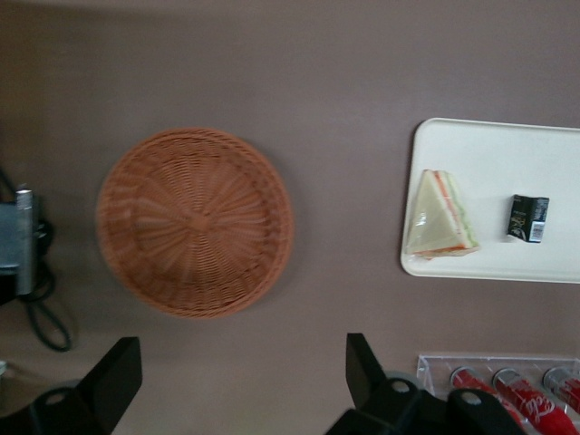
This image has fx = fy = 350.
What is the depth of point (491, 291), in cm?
62.9
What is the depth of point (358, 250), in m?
0.607
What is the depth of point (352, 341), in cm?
14.0
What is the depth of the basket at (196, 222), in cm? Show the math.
Actual span ~ 29.7 cm
Edges: (97, 223), (293, 223)
Span in pixels = 293 - 97 = 196 px
Distance = focal length * actual span / span in pixels = 350 * 29.7 / 196 = 53.0 cm
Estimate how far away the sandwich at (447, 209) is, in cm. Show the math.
Actual span ~ 13.5 cm
Edges: (441, 256), (452, 177)
Span in pixels = sqrt((452 - 441)**2 + (256 - 177)**2) = 80 px
Distance = focal length * actual span / span in pixels = 350 * 13.5 / 80 = 59.1 cm
